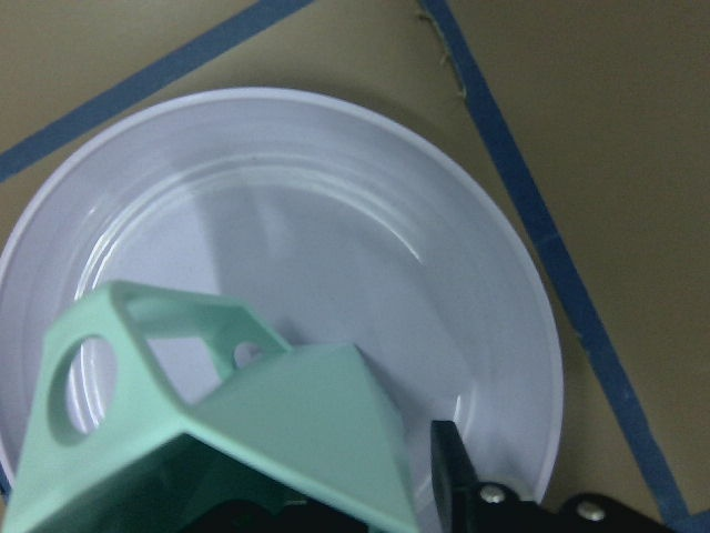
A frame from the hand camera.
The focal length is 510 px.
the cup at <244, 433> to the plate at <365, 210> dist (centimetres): 10.7
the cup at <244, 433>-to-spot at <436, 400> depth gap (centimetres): 9.7
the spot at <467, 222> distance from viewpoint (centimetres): 16.8
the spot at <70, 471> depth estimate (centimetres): 9.4
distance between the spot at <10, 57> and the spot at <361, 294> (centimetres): 16.4
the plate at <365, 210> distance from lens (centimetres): 18.3
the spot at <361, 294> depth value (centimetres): 18.9
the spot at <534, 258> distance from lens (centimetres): 18.6
